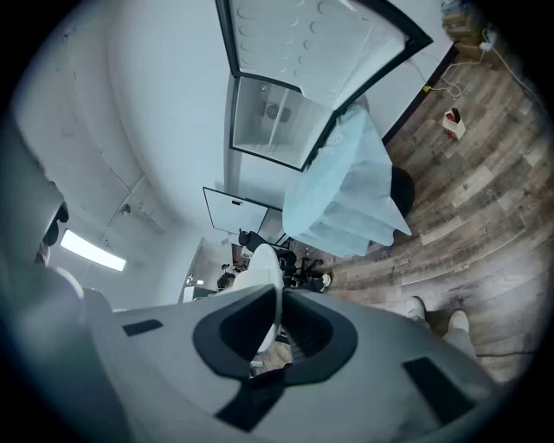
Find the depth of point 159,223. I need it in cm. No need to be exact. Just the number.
234
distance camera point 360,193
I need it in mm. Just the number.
376
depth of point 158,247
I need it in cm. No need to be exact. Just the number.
243
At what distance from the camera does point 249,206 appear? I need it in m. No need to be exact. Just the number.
1.65
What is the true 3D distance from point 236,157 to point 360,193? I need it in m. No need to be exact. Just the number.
1.34
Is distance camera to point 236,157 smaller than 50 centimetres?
no
